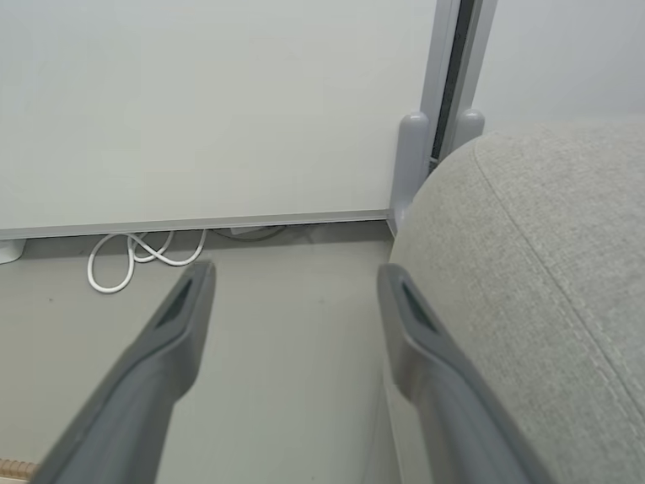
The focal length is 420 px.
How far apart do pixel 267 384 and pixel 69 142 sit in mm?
435

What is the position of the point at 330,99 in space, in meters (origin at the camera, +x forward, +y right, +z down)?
(0.564, 0.011, -0.193)

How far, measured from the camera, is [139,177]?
1.992 ft

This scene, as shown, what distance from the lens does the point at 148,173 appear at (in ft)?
1.979

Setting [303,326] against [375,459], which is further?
[303,326]

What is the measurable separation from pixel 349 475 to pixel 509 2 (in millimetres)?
584

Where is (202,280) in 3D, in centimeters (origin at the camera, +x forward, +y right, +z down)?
(9.3, -2.8, 0.9)

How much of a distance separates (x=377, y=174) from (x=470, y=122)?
15.0 centimetres

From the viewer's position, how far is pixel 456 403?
0.066 meters

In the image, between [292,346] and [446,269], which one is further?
[292,346]

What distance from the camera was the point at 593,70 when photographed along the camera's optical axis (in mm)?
572

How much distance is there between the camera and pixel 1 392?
1.625 feet

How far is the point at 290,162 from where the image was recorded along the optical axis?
61.7 centimetres

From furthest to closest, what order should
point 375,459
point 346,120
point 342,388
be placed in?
point 346,120 > point 342,388 > point 375,459

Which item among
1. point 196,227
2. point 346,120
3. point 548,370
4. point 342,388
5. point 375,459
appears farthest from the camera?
point 196,227

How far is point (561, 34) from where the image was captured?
53.9cm

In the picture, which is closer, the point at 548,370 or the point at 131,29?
the point at 548,370

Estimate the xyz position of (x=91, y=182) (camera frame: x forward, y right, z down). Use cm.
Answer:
(60.2, -34.9, -9.0)

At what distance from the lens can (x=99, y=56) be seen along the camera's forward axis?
498mm

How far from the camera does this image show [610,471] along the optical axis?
13.2 cm

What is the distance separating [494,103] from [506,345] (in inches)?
19.51

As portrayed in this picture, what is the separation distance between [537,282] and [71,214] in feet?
2.200

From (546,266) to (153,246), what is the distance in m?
0.666
